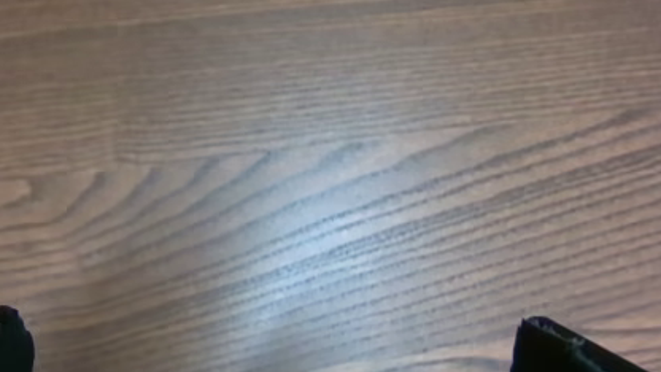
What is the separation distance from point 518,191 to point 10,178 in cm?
28.8

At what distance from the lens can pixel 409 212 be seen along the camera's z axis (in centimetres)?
30.1

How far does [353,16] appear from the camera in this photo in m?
0.324

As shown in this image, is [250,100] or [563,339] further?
[250,100]

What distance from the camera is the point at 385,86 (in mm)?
316

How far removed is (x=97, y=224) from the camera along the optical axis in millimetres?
267

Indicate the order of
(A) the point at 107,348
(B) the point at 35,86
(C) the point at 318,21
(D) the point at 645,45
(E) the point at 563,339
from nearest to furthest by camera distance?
1. (E) the point at 563,339
2. (A) the point at 107,348
3. (B) the point at 35,86
4. (C) the point at 318,21
5. (D) the point at 645,45

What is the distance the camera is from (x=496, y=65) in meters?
0.334

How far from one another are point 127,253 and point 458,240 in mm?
182

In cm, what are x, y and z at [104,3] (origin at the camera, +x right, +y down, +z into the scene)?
(-13.8, -11.1, 29.5)

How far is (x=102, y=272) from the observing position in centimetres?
26.2

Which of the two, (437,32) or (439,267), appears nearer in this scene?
(439,267)

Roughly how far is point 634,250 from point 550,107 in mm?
95

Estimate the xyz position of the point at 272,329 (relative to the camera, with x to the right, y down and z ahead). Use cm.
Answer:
(-3.1, 7.5, 27.3)

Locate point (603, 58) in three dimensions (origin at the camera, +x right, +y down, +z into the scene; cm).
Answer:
(17.5, -8.3, 34.9)

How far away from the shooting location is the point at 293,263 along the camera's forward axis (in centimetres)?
28.3

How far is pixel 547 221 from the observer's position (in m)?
0.316

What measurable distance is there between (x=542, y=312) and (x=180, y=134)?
225 mm

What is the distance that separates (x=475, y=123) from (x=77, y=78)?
238mm

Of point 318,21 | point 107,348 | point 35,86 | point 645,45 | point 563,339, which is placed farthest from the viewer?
point 645,45

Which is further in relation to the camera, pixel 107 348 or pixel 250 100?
pixel 250 100

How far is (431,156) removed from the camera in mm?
311

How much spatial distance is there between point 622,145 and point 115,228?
30.5cm
